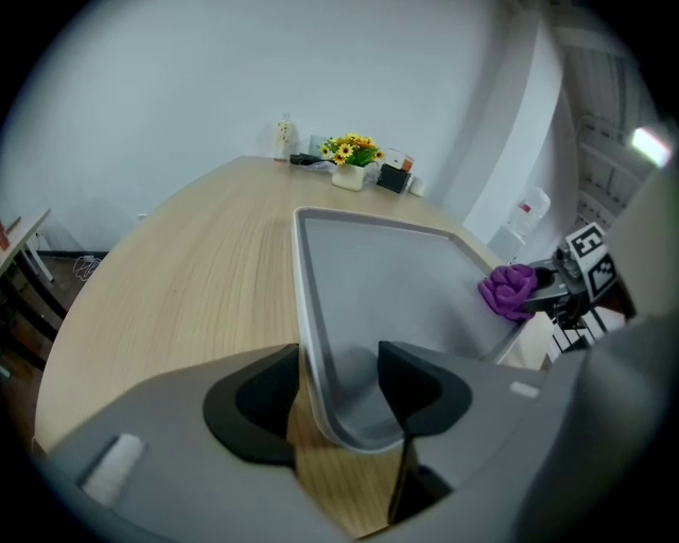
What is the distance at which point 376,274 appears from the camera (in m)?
0.184

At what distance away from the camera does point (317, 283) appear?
0.490 feet

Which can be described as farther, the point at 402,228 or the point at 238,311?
the point at 402,228

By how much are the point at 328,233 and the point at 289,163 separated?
60.1cm

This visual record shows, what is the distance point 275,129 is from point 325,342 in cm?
85.4

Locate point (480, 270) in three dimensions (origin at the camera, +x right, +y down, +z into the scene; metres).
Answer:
(0.304, 0.001, 0.281)

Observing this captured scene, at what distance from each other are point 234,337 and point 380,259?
18.1cm

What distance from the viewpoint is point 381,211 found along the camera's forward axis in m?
0.400

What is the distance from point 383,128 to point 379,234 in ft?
2.643

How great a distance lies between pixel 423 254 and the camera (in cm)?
25.4

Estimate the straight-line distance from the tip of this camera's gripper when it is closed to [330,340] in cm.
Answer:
1.5

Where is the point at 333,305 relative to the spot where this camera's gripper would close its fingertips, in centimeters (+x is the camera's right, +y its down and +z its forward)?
(-1.3, -2.3, 2.6)

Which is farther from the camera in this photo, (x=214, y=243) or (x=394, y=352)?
(x=214, y=243)

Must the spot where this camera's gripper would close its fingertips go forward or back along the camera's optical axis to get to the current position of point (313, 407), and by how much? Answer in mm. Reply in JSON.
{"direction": "back", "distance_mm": 28}

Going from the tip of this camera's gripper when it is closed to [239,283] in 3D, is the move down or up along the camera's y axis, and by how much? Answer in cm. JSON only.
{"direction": "up", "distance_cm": 4.1}

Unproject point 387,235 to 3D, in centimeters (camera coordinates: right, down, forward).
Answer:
(8.3, -5.9, 26.3)

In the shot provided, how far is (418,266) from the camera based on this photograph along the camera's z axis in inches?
8.68

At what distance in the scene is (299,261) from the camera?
139mm

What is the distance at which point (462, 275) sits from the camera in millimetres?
243

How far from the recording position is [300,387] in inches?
4.04

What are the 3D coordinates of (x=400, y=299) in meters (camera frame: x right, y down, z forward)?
(0.066, 0.031, 0.164)

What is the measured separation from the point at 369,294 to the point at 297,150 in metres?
0.830

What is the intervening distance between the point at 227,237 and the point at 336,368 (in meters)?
0.201

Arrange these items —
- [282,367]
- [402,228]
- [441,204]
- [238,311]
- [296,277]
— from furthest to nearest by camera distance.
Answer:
1. [441,204]
2. [402,228]
3. [296,277]
4. [238,311]
5. [282,367]

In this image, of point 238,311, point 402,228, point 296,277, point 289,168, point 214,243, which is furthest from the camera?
point 289,168

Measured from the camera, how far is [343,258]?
18.9 centimetres

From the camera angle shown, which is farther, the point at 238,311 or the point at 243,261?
the point at 243,261
